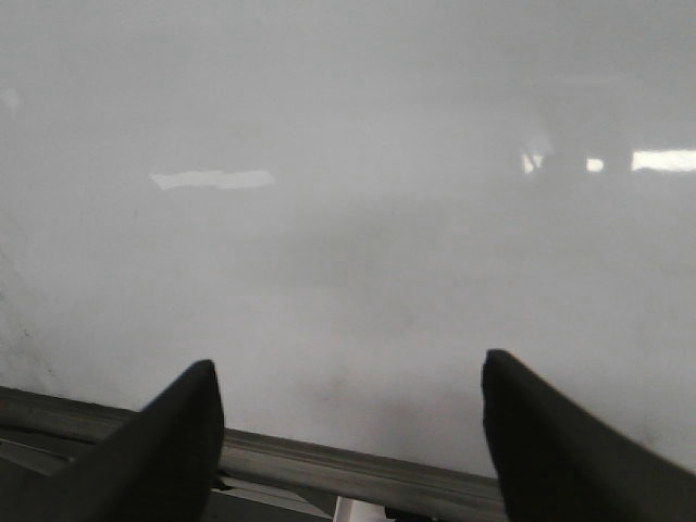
* **the surface at <121, 88> distance to camera:** 222mm
* **true distance the surface at <327, 70> to the surface at <635, 61>:** 96mm
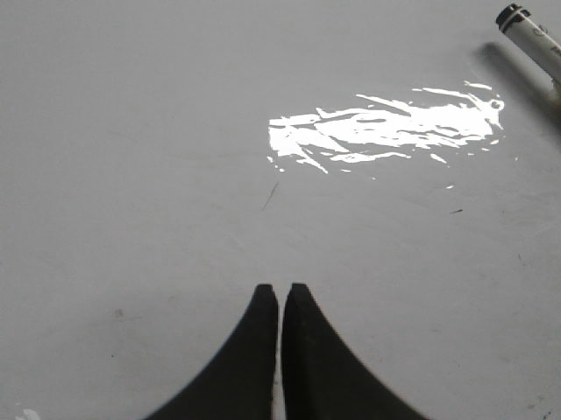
* **the surface at <372, 175> distance to camera:** 218mm
* **true distance the surface at <328, 306> to the surface at <405, 41>:** 159mm
